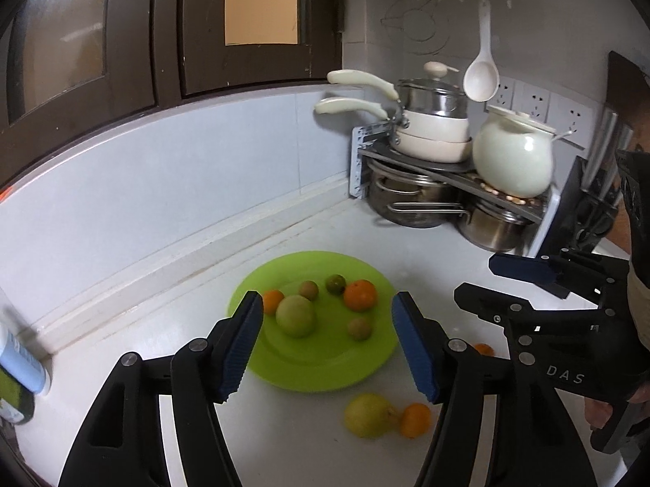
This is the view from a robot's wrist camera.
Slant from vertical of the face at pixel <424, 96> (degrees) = 4
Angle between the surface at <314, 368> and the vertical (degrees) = 69
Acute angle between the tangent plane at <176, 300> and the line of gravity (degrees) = 90
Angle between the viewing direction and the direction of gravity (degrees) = 52
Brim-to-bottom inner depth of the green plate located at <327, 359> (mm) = 15
